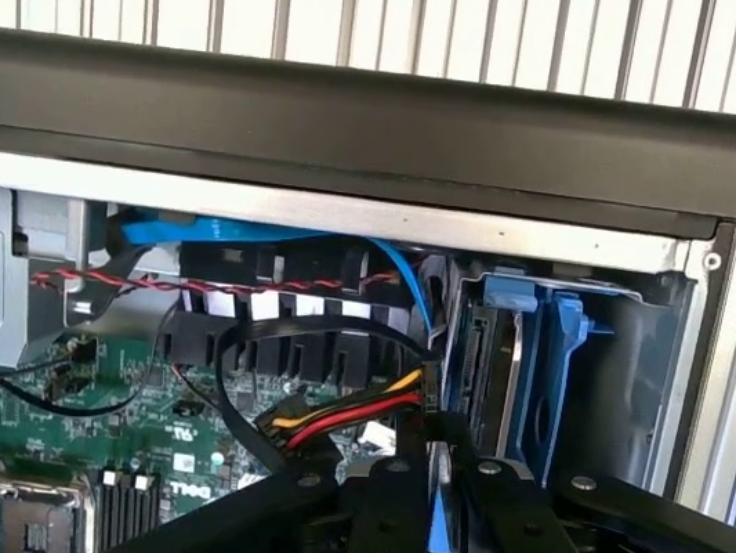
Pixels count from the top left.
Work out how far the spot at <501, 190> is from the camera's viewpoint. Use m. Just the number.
0.154

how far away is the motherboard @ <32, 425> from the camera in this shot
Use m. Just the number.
0.351

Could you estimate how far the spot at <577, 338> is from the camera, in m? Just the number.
0.180

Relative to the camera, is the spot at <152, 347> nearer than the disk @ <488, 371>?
No.

